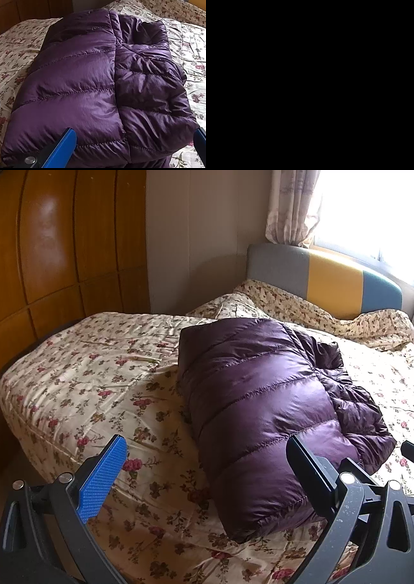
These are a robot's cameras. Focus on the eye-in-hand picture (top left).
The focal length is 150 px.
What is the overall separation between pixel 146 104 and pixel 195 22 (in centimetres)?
98.8

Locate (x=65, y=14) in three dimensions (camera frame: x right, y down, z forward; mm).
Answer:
(-492, -824, 1642)

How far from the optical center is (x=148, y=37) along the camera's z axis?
232mm

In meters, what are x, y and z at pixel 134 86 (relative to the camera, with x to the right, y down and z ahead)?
(0.033, 0.003, 0.155)

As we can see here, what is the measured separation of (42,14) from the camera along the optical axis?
4.394ft

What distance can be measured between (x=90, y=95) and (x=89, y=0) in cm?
173.2

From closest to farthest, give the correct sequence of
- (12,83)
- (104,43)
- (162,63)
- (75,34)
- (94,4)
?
(162,63) < (104,43) < (75,34) < (12,83) < (94,4)

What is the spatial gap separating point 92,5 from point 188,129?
5.838ft

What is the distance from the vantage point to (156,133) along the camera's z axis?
124 mm

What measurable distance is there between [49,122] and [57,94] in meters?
0.034

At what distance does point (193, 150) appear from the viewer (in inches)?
6.75

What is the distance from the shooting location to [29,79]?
0.185m

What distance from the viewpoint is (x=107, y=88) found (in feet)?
0.534

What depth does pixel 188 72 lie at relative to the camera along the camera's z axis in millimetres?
304

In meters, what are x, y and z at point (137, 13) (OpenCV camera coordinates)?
(0.174, -0.389, 0.746)

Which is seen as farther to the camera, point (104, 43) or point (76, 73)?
point (104, 43)

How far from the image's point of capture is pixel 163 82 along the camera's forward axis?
148mm

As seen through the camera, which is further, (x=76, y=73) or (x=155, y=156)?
(x=76, y=73)

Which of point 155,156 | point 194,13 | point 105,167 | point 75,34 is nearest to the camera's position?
point 155,156

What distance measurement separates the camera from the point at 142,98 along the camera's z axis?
146mm

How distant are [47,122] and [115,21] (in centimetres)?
20.2

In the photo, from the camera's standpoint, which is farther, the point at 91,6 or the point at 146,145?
the point at 91,6

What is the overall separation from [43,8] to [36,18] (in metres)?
0.130
